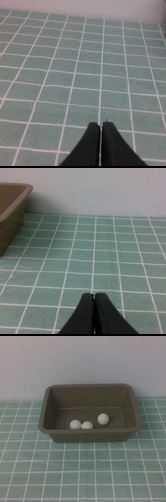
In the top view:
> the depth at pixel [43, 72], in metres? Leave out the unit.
0.377
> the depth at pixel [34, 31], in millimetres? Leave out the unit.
487
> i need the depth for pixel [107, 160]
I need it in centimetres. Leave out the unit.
8.6
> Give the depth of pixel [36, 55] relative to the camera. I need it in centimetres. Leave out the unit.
41.5
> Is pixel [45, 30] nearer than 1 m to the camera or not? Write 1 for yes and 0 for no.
1
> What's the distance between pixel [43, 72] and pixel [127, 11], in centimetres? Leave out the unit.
30.7
